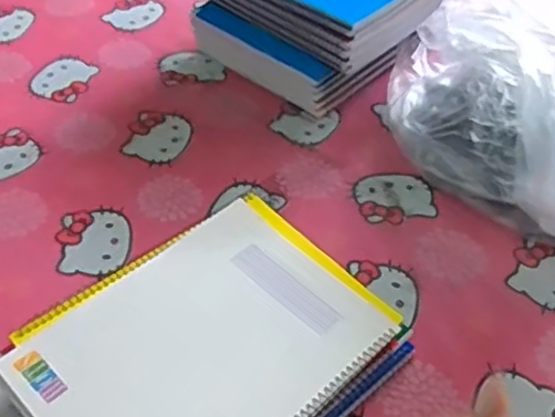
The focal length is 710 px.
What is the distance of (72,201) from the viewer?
739mm

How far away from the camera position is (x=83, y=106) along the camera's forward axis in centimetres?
85.0

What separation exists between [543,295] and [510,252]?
0.056m

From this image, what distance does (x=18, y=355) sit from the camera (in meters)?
0.565

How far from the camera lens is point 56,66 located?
901 mm

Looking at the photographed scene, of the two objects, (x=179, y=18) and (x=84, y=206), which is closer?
(x=84, y=206)

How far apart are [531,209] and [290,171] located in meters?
0.252

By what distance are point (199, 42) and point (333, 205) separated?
1.046ft

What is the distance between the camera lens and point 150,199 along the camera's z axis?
736 millimetres

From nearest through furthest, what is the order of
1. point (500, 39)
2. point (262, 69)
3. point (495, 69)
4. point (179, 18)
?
point (500, 39) → point (495, 69) → point (262, 69) → point (179, 18)

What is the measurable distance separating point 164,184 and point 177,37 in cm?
28.1

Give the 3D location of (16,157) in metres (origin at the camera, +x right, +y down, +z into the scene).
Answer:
(-0.280, -0.055, 0.788)

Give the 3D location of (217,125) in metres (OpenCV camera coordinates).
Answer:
(-0.068, -0.096, 0.826)

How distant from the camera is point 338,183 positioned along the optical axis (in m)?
0.752

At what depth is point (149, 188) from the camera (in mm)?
748

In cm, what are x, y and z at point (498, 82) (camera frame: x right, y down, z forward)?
(23.7, -13.6, 74.4)

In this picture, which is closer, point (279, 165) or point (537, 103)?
point (537, 103)

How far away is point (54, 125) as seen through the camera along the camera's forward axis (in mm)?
825

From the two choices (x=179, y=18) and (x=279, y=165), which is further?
(x=179, y=18)

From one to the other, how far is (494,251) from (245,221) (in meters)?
0.244

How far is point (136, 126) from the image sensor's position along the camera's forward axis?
2.685ft

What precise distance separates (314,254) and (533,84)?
25.5cm

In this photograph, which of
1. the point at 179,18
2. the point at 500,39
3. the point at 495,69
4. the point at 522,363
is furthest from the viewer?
the point at 179,18
